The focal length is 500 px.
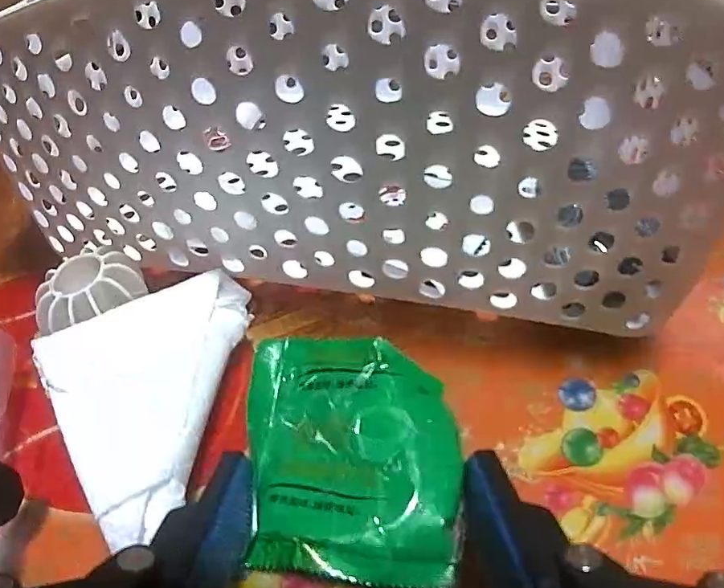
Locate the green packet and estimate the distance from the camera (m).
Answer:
[356, 442], 0.120 m

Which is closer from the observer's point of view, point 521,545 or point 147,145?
point 521,545

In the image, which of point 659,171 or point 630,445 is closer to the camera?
point 659,171

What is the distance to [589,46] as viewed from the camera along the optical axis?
8.5 cm

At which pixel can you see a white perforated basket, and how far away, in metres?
(364, 144), 0.118 metres

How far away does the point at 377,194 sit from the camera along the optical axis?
13.0 cm

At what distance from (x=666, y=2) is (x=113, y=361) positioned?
0.17 meters

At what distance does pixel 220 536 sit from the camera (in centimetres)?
8.8

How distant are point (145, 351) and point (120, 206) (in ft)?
0.18

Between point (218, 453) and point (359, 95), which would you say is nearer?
point (359, 95)

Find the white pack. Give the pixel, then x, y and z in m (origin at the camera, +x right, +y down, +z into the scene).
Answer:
(139, 394), at (-0.063, 0.028, 0.129)

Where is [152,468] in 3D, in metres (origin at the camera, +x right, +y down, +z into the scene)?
(-0.055, 0.045, 0.115)

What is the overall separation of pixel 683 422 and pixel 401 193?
0.12 metres

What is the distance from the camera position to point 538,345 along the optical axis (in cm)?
16.6

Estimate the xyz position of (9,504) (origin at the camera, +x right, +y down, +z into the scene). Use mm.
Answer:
(-101, 58, 104)

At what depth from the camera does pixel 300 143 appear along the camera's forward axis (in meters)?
0.12

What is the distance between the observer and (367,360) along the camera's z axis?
134 mm

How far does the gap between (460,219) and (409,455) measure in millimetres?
63

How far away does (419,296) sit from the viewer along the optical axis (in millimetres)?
162

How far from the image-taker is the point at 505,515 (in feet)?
0.29
